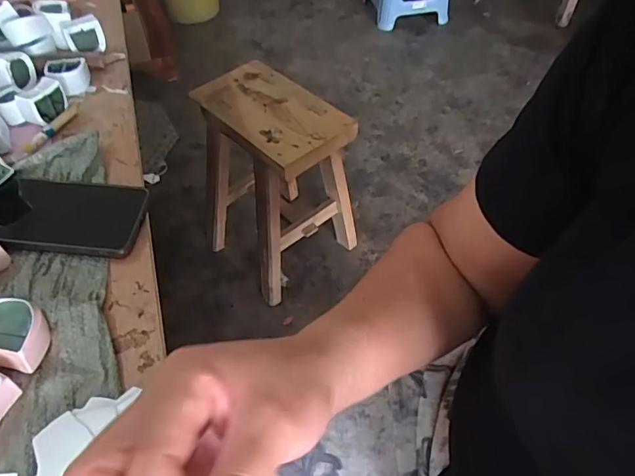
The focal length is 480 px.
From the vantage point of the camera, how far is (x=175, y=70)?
70.36 inches

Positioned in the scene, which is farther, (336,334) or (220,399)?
(336,334)

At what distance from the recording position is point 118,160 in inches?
19.17

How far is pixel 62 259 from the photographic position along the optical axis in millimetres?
404

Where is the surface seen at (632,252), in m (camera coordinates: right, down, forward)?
(0.131, 0.006, 0.209)

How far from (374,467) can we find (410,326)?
171 mm

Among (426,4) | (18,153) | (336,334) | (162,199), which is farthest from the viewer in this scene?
(426,4)

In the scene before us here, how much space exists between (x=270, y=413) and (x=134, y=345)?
209mm

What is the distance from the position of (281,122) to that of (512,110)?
102.1cm

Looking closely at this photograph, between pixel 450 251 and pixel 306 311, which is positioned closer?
pixel 450 251

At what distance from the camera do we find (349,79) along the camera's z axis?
5.934ft

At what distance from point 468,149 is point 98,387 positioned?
4.553 feet

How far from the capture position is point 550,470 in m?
0.245

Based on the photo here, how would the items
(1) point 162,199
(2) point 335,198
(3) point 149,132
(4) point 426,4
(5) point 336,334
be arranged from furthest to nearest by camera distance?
(4) point 426,4 → (3) point 149,132 → (1) point 162,199 → (2) point 335,198 → (5) point 336,334

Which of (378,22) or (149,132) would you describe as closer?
(149,132)

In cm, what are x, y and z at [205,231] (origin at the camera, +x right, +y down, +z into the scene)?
(-31.2, -1.9, 133.0)

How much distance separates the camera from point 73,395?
32.5cm

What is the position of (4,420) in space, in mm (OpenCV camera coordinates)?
(-213, 124, 318)

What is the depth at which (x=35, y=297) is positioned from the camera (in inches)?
14.53

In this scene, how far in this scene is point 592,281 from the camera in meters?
0.224

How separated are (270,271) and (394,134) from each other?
2.332 feet

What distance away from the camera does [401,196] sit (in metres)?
1.430

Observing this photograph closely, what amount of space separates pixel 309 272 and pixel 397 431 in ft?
2.727
